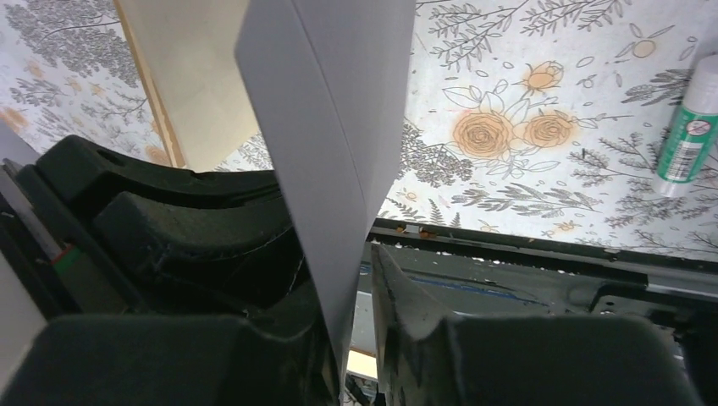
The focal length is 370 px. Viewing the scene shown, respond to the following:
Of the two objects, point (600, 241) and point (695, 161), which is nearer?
point (695, 161)

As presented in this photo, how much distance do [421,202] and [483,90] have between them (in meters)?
0.125

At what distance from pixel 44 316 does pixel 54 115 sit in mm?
480

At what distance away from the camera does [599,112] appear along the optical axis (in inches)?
8.53

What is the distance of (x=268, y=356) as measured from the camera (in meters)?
0.046

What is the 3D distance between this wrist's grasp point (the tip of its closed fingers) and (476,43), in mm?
145

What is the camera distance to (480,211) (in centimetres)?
31.4

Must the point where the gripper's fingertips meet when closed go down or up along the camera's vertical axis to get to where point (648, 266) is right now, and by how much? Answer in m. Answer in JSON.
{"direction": "down", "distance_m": 0.031}

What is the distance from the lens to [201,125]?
22.6cm

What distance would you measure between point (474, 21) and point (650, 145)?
132mm

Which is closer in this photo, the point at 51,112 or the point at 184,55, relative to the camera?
the point at 184,55

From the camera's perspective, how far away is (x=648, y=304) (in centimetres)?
31.8

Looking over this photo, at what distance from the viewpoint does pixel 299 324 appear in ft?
0.236

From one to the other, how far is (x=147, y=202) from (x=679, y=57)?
0.802ft

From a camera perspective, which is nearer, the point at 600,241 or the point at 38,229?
the point at 38,229

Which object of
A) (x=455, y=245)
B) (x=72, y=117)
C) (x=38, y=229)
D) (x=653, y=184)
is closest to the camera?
(x=38, y=229)

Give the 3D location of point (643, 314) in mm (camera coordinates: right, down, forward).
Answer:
(251, 96, 323)

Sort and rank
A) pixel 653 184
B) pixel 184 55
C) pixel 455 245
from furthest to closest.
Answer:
pixel 455 245, pixel 653 184, pixel 184 55

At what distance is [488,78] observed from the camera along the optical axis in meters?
0.224

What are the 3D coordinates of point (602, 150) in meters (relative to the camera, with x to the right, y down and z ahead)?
(0.155, -0.037, 0.234)

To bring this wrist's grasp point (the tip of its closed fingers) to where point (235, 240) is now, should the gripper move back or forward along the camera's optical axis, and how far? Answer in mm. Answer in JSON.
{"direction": "back", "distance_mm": 46}

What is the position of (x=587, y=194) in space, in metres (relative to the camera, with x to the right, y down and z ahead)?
(0.163, -0.010, 0.264)

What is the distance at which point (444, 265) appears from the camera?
1.289ft

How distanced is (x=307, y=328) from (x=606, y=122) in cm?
23.2

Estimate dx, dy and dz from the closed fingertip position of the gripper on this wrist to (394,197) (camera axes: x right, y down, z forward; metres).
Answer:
(0.030, -0.027, 0.189)

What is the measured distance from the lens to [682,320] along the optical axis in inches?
12.40

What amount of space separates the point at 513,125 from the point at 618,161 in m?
0.071
